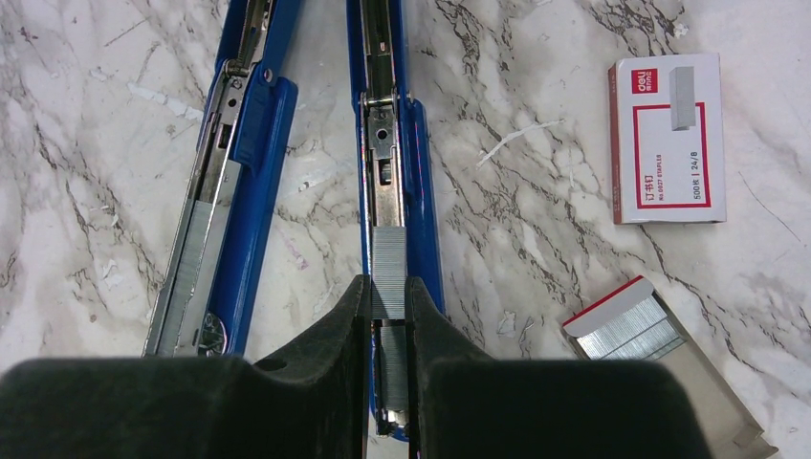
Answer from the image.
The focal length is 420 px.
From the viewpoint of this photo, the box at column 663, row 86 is 167 millimetres away.
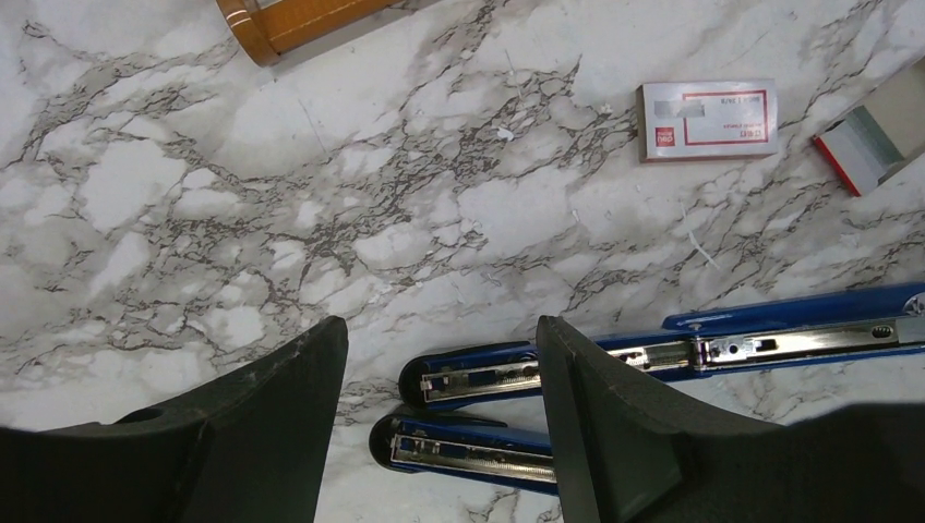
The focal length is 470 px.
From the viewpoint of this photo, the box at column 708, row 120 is 239 millimetres away.
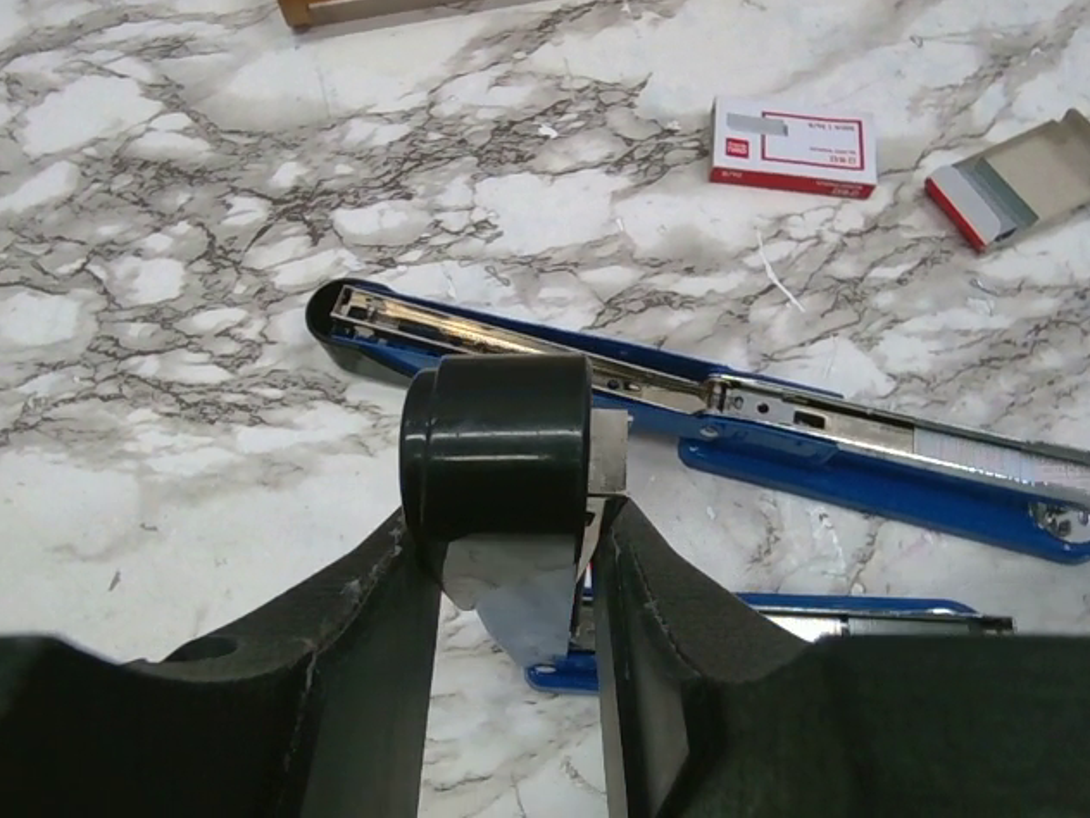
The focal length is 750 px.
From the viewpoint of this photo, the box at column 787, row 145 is 312 millimetres away.
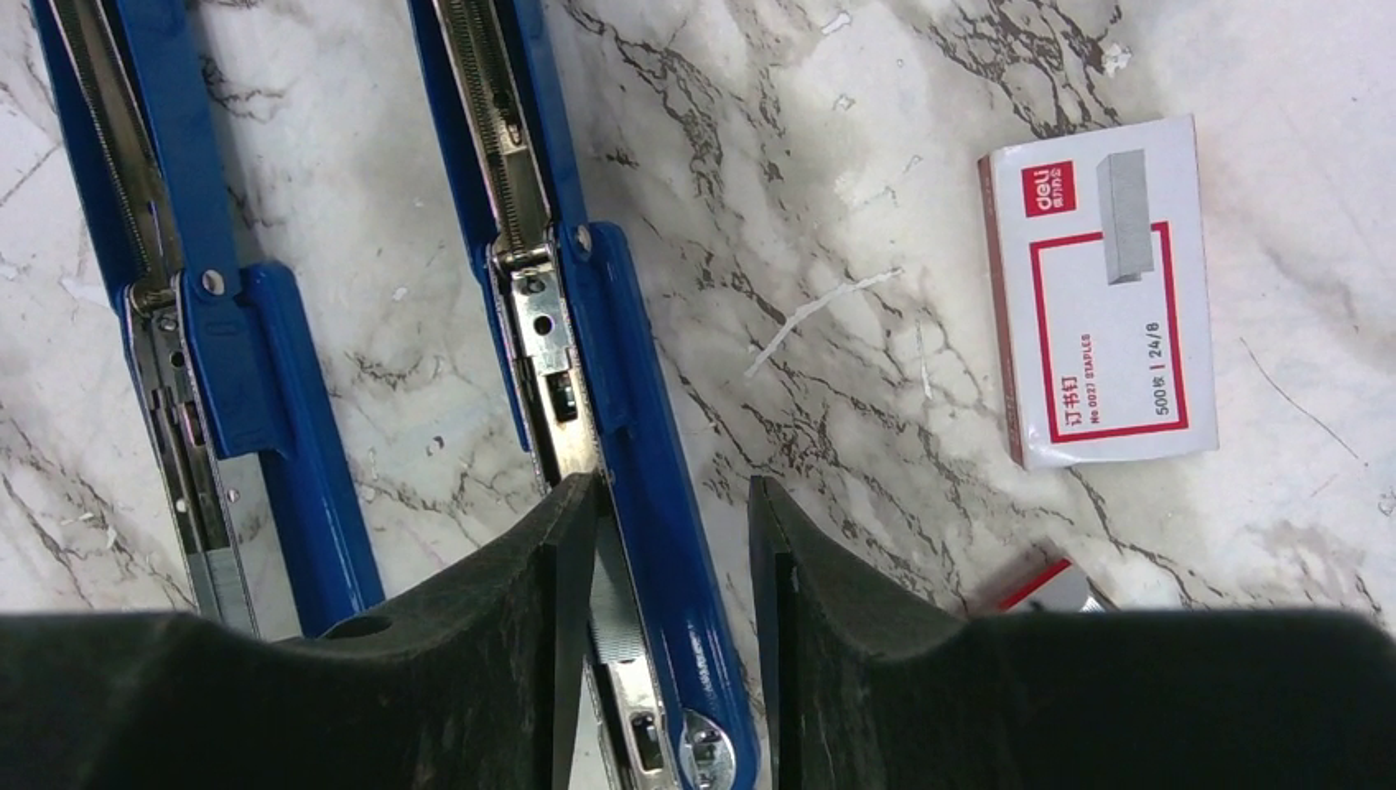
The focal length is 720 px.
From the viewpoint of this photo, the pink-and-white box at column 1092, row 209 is 145 millimetres away.
